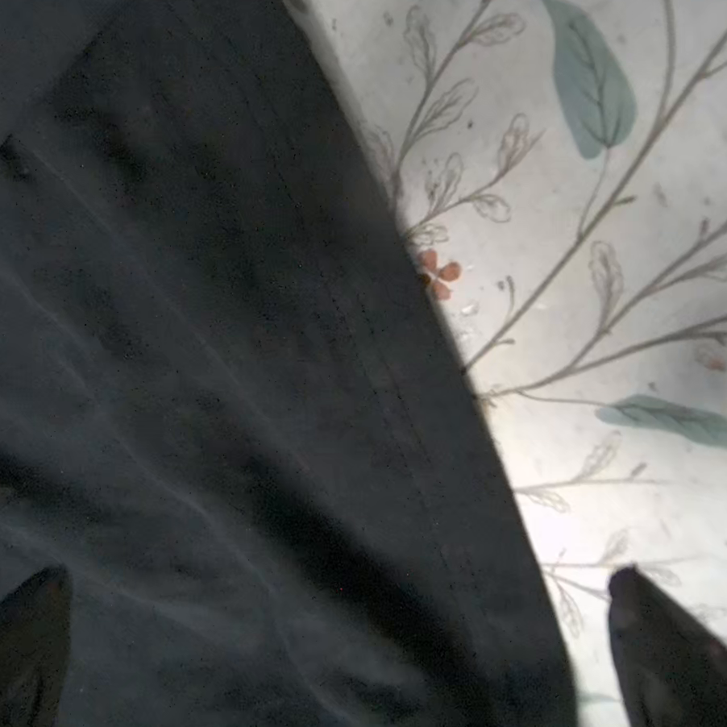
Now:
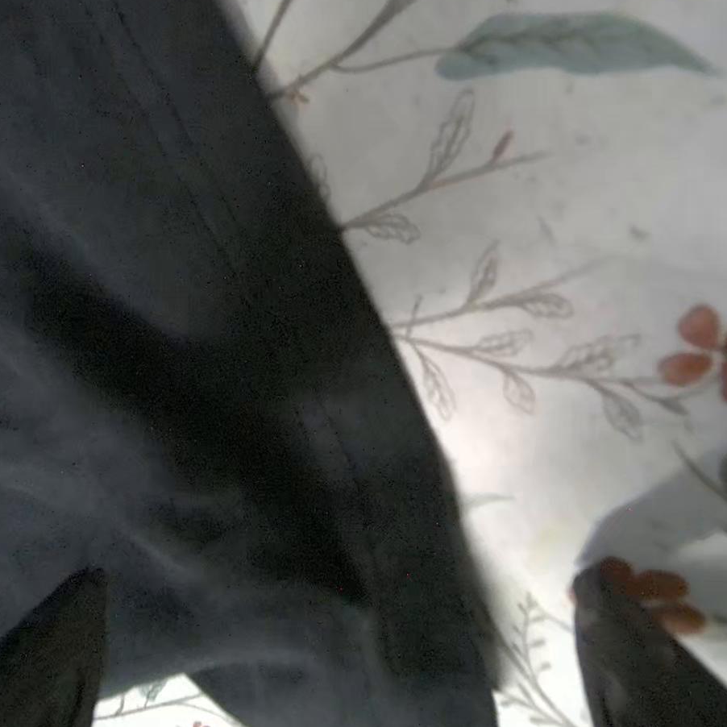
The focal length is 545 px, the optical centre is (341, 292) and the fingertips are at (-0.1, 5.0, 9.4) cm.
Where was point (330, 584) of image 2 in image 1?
out of view
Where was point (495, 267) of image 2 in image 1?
[625, 543]
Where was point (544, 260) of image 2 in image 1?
[662, 546]
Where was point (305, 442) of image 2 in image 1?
[469, 644]
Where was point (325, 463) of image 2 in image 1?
[483, 662]
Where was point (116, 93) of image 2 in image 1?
[356, 374]
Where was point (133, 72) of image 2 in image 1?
[372, 366]
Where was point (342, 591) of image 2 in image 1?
out of view
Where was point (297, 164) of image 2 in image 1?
[486, 444]
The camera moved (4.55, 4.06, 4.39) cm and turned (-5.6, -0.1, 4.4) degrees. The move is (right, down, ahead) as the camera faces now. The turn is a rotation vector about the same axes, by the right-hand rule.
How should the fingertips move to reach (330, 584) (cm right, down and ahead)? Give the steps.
In image 1: out of view, so can't triangulate
Depth ~ 10.7 cm
Right of the camera ~ -0.2 cm
Down from the camera ~ 5.4 cm
From the fingertips = (right, down, depth) - fingertips = (-0.2, 5.4, 10.7) - (-0.1, 5.0, 9.4) = (-0.1, 0.4, 1.3) cm
Between the fingers? maybe
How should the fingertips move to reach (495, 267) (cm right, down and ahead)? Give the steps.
In image 1: (625, 543)
Lens distortion: small, but non-square pixels can throw off triangulation
Depth ~ 8.7 cm
Right of the camera = (x - centre x) * depth / focal length = (495 - 341) * 8.7 / 545 = 2.5 cm
Down from the camera = (y - centre y) * depth / focal length = (267 - 292) * 8.7 / 545 = -0.4 cm
From the fingertips = (right, down, depth) - fingertips = (2.5, -0.4, 8.7) - (-0.1, 5.0, 9.4) = (2.6, -5.4, -0.7) cm
Between the fingers? no
